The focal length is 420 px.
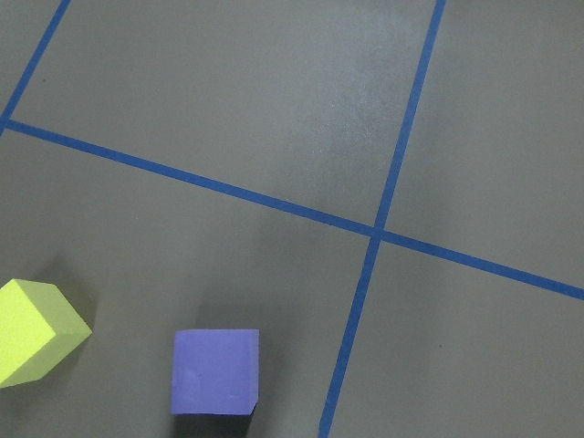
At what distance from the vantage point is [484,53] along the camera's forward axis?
44.9 centimetres

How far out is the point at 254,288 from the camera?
39.4 cm

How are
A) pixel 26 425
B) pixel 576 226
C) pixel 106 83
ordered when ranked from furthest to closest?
pixel 106 83, pixel 576 226, pixel 26 425

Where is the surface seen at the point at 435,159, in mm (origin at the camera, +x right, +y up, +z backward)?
(144, 58, -422)

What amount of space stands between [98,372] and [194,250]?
0.138 m

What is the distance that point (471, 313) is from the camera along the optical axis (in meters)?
0.388

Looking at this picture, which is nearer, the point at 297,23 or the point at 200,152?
the point at 200,152

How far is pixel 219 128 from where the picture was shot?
0.431 m

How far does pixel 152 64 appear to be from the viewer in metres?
0.449

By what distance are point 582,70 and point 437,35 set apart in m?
0.157

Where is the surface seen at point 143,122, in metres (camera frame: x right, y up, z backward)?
(-0.153, 0.097, -0.433)

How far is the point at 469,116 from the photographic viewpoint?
433 mm

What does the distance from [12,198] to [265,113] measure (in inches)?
10.48

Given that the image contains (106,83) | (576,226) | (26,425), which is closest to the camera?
(26,425)

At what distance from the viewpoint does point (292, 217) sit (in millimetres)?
410

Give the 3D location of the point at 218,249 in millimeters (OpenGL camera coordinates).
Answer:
(-71, -31, -403)

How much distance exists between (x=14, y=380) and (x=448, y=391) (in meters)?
0.363

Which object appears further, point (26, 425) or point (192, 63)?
point (192, 63)

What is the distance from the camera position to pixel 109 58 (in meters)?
0.450

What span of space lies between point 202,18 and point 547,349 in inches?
18.88

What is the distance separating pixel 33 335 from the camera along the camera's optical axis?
0.326 m

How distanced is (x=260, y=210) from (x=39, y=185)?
0.729 feet
